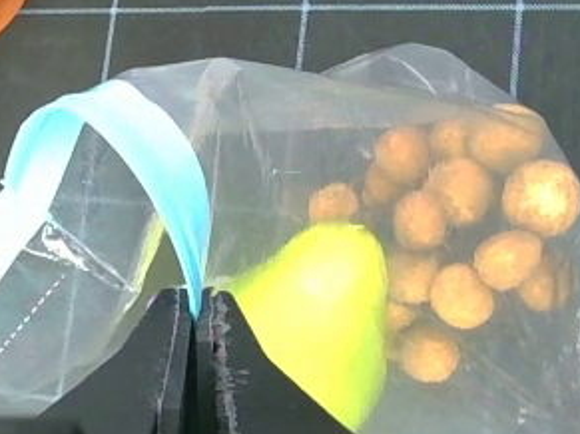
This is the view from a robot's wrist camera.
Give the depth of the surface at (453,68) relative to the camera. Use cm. 38.6 centimeters.
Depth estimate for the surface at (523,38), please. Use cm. 38.3 centimeters.
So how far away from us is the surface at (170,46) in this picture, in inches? 16.5 inches.
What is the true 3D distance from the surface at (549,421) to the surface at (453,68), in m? 0.167 meters.
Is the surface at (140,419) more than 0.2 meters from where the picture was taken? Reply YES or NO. NO.
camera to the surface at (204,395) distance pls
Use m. 0.092 meters.
